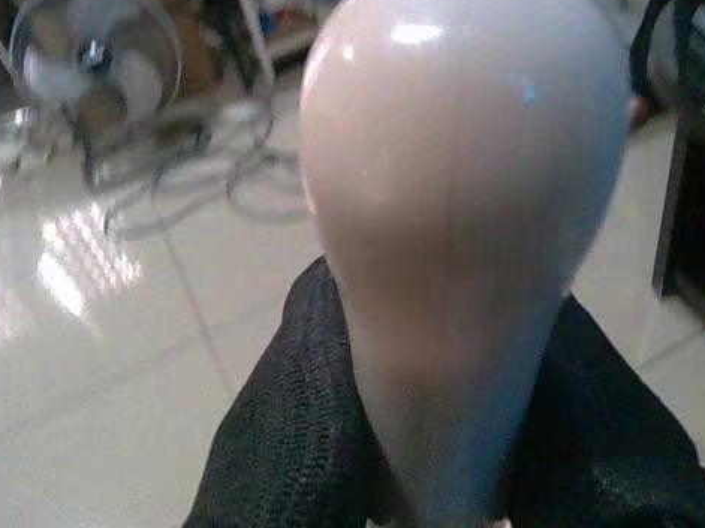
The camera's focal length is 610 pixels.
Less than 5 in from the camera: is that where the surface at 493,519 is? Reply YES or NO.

YES.

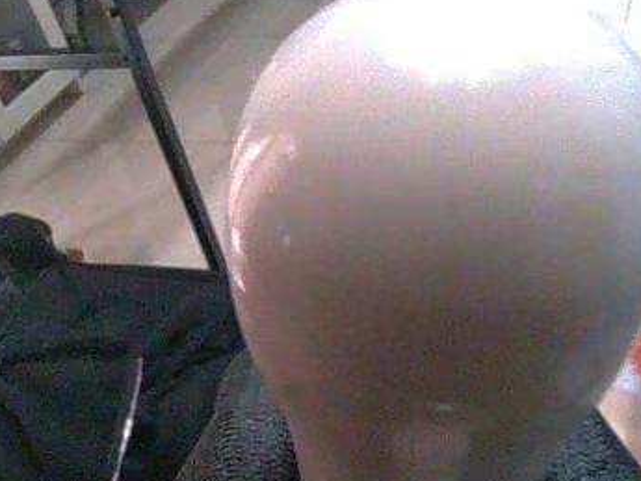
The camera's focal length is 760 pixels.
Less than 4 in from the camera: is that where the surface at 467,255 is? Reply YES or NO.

YES.

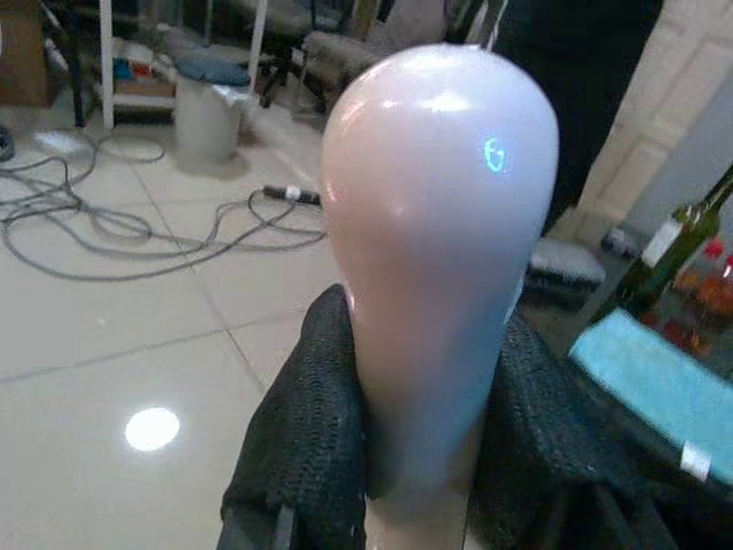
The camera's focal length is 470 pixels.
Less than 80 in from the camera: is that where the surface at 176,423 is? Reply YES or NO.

YES.

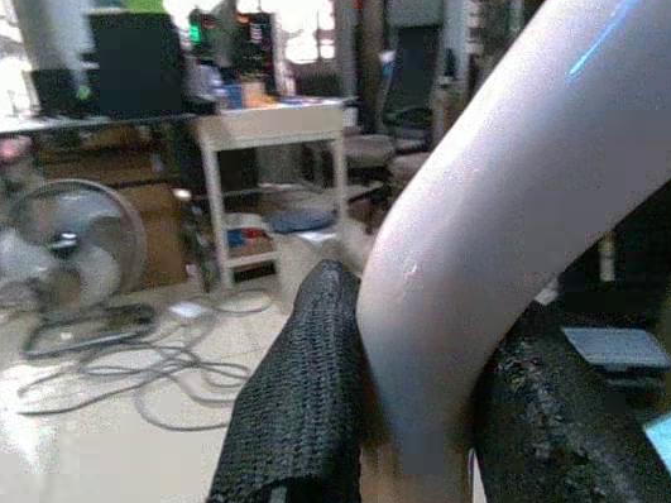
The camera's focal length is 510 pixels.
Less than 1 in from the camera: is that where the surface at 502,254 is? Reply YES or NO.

NO.

